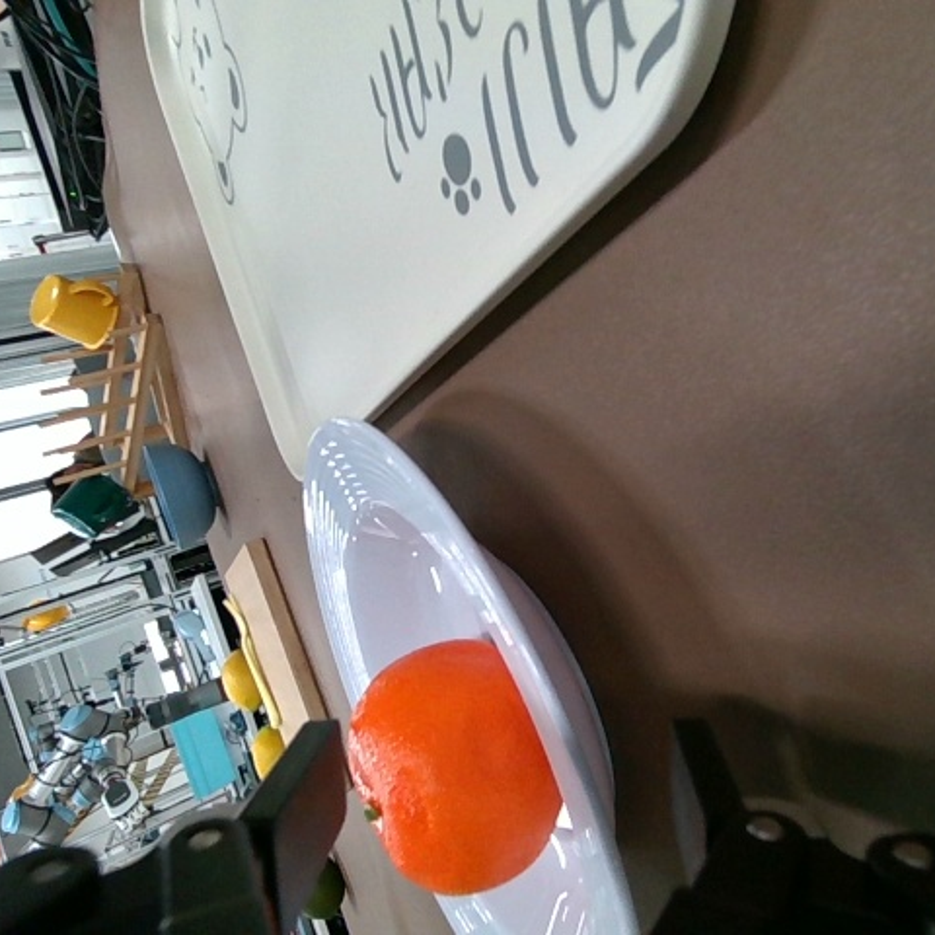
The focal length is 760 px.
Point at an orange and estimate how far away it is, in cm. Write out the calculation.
Position in the image: (448, 768)
Edges: (403, 659), (499, 882)
Size in pixels = sqrt((499 - 403)**2 + (882 - 659)**2) = 243 px
Physical size ~ 6.8 cm
Depth = focal length * physical size / size in pixels = 760 * 6.8 / 243 = 21.3 cm
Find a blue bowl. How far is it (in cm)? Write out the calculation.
Position in the image: (186, 486)
Edges: (170, 442), (202, 538)
Size in pixels = sqrt((202 - 170)**2 + (538 - 442)**2) = 101 px
Physical size ~ 12.2 cm
Depth = focal length * physical size / size in pixels = 760 * 12.2 / 101 = 91.8 cm
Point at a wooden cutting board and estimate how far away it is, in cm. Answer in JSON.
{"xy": [254, 589], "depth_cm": 72.7}
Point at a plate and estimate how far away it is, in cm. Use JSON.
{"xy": [406, 583], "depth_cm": 28.7}
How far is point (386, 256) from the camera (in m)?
0.24
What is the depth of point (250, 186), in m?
0.36
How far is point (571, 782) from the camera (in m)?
0.16
